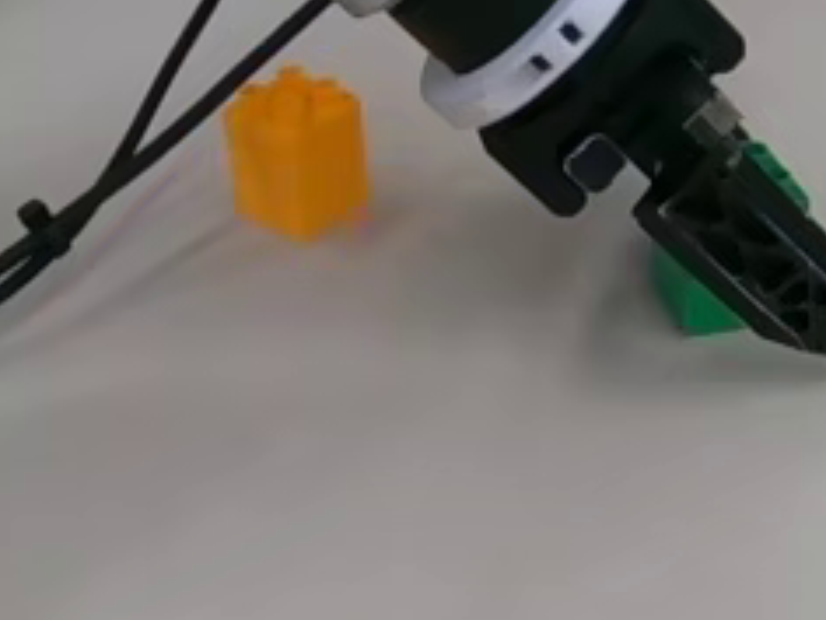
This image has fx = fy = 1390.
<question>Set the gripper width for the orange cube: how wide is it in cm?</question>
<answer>4.1 cm</answer>
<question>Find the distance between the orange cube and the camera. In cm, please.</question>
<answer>40.2 cm</answer>
